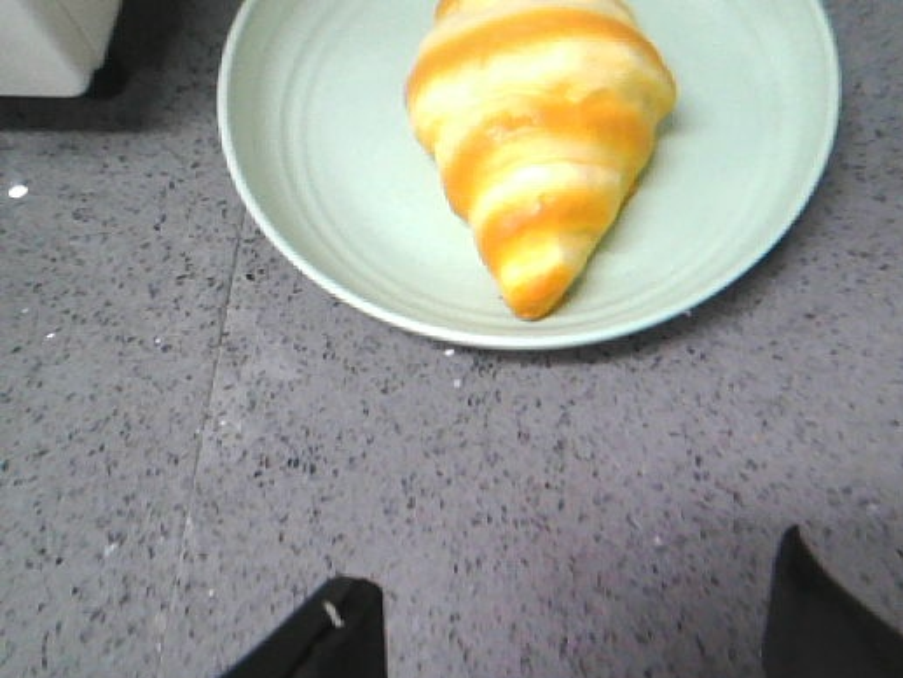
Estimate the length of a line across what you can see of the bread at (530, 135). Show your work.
Actual span ≈ 7.6 cm
Endpoints: (443, 186), (663, 60)
Span in the image = √((663 − 443)² + (186 − 60)²) = 254 px
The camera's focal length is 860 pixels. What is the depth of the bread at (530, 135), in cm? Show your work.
Depth = focal length × actual span ÷ span in the image = 860 × 7.6 ÷ 254 = 25.7 cm
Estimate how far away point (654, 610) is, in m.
0.242
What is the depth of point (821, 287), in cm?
27.6
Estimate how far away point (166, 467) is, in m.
0.259
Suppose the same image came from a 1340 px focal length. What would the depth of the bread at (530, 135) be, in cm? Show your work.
Depth = focal length × actual span ÷ span in the image = 1340 × 7.6 ÷ 254 = 40.1 cm
